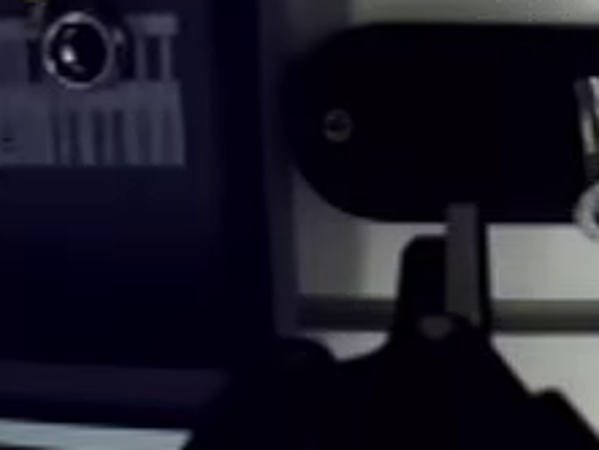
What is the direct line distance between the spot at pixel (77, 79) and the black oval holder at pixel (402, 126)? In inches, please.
~2.9 inches
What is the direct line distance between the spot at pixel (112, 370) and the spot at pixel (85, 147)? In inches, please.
~2.1 inches
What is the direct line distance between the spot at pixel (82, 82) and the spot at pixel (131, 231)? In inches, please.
~1.6 inches
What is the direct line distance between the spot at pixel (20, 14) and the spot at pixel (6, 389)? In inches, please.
~3.5 inches
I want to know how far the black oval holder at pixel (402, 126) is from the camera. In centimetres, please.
~22.8 centimetres
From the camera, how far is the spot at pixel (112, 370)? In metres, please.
~0.241 metres
